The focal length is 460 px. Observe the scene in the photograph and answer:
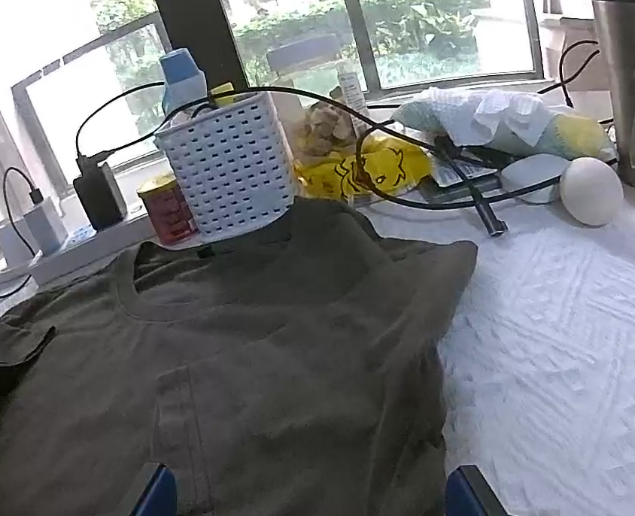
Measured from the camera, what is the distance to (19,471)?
20.8 cm

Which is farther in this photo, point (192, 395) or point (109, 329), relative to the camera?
point (109, 329)

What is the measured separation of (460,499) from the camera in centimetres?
9.3

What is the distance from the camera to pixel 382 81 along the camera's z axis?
1811 mm

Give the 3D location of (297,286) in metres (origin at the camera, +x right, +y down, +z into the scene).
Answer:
(-0.012, 0.018, 0.286)

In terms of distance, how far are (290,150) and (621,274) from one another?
28.1cm

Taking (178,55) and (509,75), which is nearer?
(178,55)

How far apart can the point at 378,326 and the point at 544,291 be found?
94 millimetres

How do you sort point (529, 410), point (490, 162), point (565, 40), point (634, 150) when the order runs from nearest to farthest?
1. point (529, 410)
2. point (634, 150)
3. point (490, 162)
4. point (565, 40)

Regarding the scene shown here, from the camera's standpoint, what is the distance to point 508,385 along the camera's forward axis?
0.181 m

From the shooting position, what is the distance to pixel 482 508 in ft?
0.271

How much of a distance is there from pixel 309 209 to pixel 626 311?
226 mm

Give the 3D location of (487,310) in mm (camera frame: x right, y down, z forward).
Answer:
(87, 24, 226)

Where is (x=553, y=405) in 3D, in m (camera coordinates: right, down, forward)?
(0.097, 0.056, 0.164)

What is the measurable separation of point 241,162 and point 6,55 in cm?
195.8

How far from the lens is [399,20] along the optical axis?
1.691 m

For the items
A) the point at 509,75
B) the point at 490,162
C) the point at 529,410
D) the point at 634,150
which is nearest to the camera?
the point at 529,410

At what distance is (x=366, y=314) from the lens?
0.228m

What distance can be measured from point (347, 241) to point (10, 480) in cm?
25.7

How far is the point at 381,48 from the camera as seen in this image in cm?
174.7

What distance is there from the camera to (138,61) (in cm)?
170.8

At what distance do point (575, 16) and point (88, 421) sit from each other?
204.7cm

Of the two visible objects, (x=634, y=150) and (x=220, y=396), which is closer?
(x=220, y=396)
